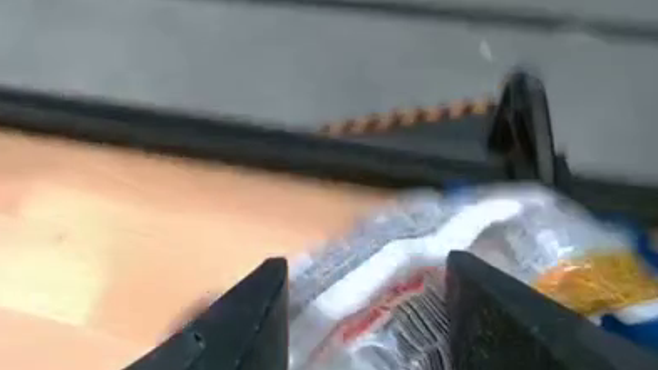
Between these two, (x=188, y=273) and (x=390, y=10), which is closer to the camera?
(x=188, y=273)

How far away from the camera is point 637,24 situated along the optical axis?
155.5 cm

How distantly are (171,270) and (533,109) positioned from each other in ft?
0.626

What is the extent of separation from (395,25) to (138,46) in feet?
2.475

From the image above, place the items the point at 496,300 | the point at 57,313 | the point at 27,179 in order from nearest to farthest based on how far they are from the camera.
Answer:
the point at 496,300
the point at 57,313
the point at 27,179

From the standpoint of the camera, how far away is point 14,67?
60.59 inches

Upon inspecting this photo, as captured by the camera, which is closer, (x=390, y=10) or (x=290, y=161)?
(x=290, y=161)

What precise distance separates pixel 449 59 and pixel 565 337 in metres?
1.506

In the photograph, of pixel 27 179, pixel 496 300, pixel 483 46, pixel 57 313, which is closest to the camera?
pixel 496 300

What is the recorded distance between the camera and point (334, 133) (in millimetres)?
293

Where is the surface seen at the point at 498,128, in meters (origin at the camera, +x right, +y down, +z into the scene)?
(0.087, -0.029, 0.280)

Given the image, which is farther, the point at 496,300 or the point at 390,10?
the point at 390,10

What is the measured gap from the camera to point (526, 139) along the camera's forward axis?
269 mm

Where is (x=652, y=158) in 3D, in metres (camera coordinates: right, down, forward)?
(0.756, -0.062, 1.278)

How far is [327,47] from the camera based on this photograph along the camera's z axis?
1544 mm

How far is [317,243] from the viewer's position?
10.37 inches

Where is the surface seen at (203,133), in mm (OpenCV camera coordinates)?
(-68, -28, 291)

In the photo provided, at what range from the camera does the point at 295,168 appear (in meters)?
0.286

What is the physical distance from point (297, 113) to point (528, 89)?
1.155 m

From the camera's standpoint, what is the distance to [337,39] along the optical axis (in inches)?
61.65

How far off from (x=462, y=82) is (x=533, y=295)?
1.430 meters

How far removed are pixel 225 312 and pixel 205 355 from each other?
0.041 ft

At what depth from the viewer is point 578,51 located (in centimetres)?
150.2
